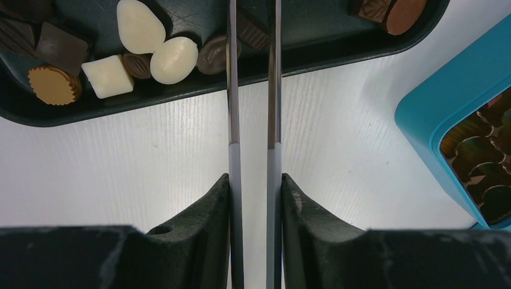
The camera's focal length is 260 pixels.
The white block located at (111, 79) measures 27 mm across.
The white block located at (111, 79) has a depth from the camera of 188 mm.
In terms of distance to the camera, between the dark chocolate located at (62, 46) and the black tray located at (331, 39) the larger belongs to the black tray.
